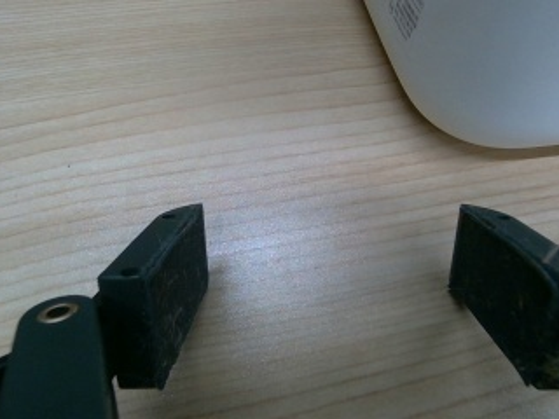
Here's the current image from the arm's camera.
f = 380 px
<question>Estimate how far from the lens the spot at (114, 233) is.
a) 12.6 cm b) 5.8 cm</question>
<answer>a</answer>
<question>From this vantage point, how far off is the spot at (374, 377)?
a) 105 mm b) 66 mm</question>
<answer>a</answer>
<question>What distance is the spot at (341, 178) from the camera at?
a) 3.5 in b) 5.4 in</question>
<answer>b</answer>
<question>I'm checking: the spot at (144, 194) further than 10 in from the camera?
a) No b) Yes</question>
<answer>a</answer>
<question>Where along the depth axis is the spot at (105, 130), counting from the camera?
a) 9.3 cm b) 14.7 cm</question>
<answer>b</answer>
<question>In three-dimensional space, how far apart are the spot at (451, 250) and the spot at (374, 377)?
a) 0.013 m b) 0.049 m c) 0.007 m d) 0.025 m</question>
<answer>b</answer>
